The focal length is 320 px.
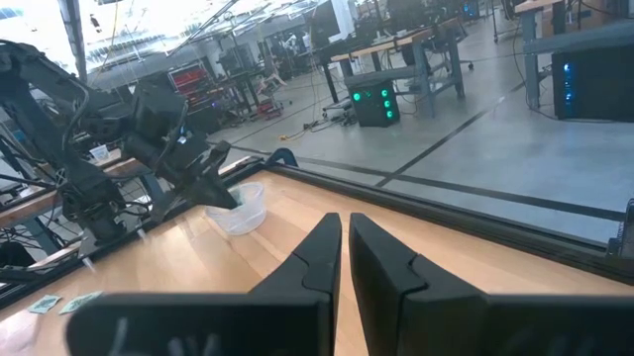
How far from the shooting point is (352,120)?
4.323 metres

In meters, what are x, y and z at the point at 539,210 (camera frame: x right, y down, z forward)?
(1.201, 0.171, 1.709)

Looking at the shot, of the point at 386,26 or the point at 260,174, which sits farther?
the point at 386,26

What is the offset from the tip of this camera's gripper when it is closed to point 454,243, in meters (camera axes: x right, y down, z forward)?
(0.145, 0.055, 0.249)

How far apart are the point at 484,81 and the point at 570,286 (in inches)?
153.11

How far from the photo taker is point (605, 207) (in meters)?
1.578

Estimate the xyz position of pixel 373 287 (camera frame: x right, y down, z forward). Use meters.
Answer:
(0.014, 0.027, 0.080)

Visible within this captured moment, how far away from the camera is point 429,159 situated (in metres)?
2.684

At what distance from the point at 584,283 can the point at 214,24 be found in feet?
15.741

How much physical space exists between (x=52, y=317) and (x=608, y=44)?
3.125 m

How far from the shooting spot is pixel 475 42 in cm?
346.4

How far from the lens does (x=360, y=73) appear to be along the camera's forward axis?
378.2 centimetres

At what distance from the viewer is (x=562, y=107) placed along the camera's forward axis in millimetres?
2592

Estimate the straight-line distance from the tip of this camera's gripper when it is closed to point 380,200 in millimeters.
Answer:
389

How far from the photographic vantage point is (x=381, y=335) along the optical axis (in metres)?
0.075

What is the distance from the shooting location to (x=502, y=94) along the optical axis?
3.301m

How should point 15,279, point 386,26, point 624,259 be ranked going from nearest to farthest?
point 624,259
point 15,279
point 386,26

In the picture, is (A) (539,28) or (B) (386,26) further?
(B) (386,26)

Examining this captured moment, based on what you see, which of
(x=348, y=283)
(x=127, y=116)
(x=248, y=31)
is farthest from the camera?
(x=248, y=31)

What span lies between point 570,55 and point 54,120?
10.186 feet

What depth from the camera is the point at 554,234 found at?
0.306 m

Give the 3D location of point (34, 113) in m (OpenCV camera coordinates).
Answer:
(-0.507, -0.117, 0.573)

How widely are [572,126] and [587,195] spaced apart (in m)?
1.010

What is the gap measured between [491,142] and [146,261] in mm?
2698

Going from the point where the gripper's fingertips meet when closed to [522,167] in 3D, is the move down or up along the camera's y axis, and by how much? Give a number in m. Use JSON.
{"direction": "up", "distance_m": 0.090}

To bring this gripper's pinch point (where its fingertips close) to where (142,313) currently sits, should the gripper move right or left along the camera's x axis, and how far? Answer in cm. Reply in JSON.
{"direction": "left", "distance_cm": 2.9}

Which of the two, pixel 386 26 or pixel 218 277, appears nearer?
pixel 218 277
